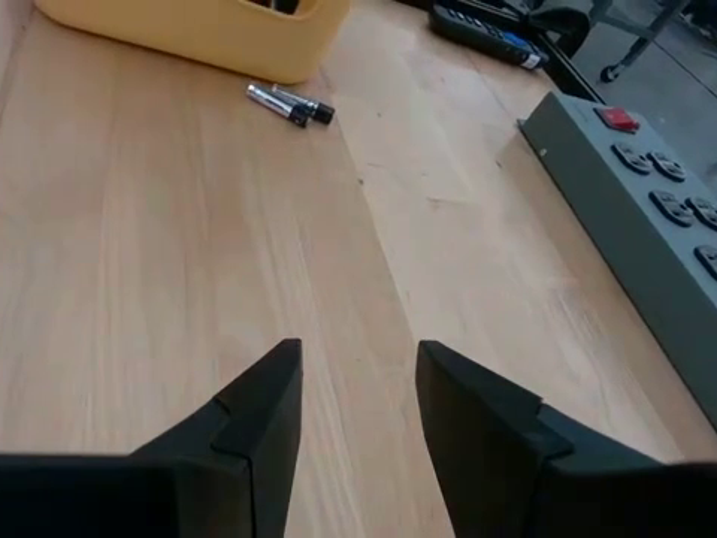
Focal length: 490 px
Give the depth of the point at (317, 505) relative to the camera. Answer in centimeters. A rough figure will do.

The depth is 17 centimeters.

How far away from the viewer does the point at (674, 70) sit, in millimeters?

The depth is 4237 millimeters.

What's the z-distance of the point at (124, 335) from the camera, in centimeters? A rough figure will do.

The depth is 18 centimeters.

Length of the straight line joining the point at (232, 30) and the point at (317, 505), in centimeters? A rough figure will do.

Estimated: 26 centimeters.

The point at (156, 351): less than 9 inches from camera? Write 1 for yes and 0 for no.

1

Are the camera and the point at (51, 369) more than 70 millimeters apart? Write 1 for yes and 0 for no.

1

